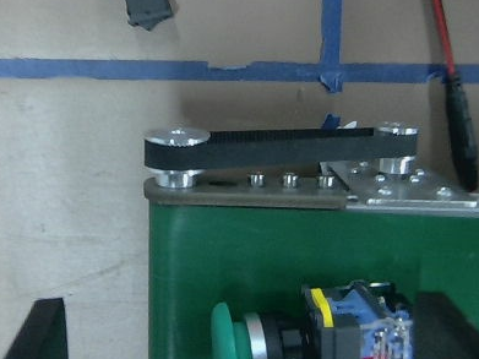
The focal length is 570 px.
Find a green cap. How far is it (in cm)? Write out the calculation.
Location: (232, 353)
Endpoints: (213, 351), (250, 346)
Apparent span = sqrt((250 - 213)^2 + (351 - 346)^2) = 37 px
Physical span: about 1.4 cm
Depth = focal length * physical span / apparent span = 570 * 1.4 / 37 = 21.6 cm
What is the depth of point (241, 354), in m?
0.218
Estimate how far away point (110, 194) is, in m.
0.301
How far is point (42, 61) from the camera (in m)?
0.290
